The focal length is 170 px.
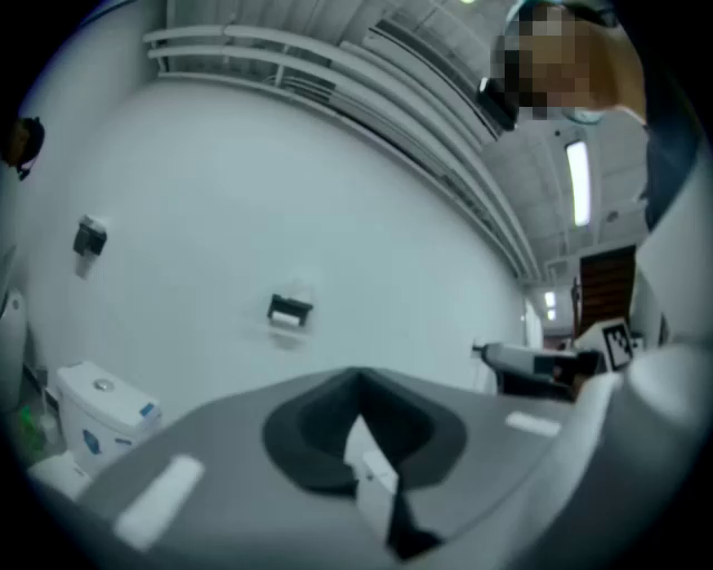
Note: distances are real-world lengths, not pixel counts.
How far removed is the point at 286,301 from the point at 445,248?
1.373 metres

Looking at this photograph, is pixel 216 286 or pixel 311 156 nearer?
pixel 216 286

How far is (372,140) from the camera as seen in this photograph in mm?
1203

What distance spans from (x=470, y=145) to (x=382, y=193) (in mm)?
1114

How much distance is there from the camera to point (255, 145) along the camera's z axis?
2.322 ft

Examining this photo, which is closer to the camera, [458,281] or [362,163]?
[362,163]

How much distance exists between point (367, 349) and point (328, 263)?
0.489 metres

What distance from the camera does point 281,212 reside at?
74.4 cm

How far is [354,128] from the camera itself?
3.391 ft

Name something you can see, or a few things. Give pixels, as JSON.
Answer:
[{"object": "holder", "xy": [291, 312]}]

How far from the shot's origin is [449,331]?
1245 mm

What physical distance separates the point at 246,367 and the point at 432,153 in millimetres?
2020

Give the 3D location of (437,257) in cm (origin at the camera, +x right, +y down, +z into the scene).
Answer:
(65.4, -22.8, 131.2)

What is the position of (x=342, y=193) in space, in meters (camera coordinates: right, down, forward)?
(-0.097, -0.560, 0.944)

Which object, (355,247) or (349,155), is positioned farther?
(349,155)

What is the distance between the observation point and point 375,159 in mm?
1163

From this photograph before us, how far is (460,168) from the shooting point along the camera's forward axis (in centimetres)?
120.6

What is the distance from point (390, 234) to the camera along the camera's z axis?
108.0cm
